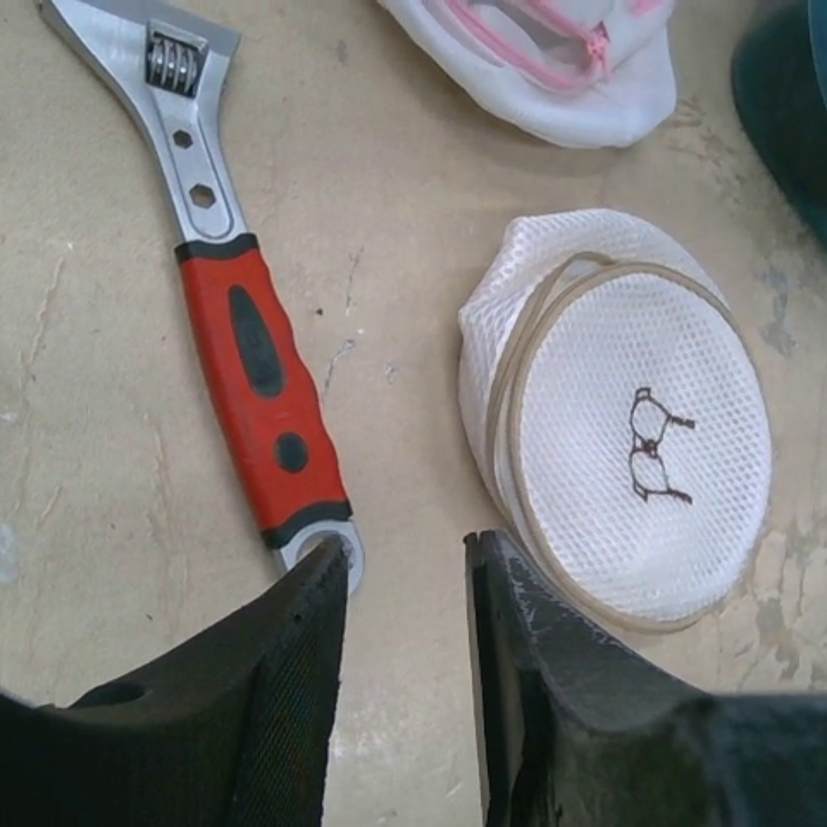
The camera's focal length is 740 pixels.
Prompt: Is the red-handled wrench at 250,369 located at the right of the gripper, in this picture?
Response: Nope

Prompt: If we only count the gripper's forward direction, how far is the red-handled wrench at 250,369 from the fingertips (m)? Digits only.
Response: 0.102

